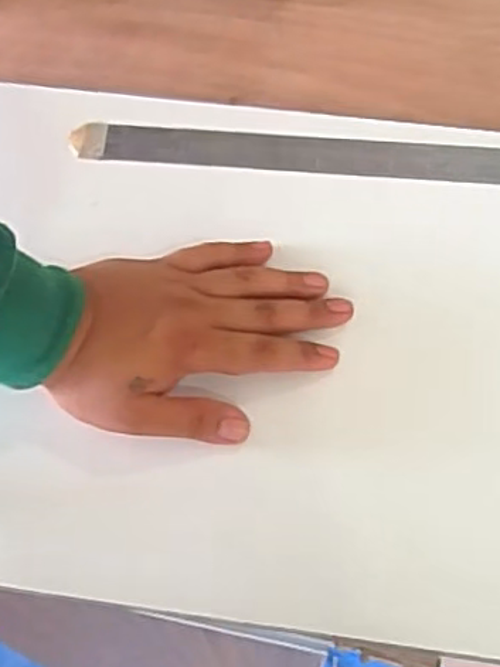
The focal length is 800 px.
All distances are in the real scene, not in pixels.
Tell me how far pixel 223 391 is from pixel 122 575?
11.1 cm

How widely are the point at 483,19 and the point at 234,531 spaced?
41.0 cm

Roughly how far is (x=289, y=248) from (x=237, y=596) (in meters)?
0.20

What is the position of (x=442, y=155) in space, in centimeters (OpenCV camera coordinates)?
(12.4, -11.4, 50.6)

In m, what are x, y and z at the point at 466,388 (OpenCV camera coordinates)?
(0.124, 0.031, 0.449)

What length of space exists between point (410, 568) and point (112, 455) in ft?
0.56

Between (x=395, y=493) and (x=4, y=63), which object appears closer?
(x=395, y=493)

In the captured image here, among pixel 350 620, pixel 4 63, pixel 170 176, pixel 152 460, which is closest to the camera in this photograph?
pixel 350 620

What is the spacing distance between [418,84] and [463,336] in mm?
200

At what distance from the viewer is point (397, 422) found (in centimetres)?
44.2

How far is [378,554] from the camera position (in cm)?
41.4

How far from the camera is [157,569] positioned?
0.42 metres

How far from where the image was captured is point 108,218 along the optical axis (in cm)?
50.0

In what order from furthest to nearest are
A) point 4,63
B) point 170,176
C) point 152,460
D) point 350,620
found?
point 4,63
point 170,176
point 152,460
point 350,620

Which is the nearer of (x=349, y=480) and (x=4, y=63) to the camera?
(x=349, y=480)

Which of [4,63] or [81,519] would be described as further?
[4,63]

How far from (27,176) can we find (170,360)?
0.18 metres

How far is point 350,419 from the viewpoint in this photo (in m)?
0.44

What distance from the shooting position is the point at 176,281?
17.57 inches

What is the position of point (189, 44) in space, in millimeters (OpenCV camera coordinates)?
(-44, -209, 581)

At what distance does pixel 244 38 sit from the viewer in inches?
22.96

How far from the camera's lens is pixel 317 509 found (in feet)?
1.40

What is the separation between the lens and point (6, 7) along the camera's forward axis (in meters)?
0.61
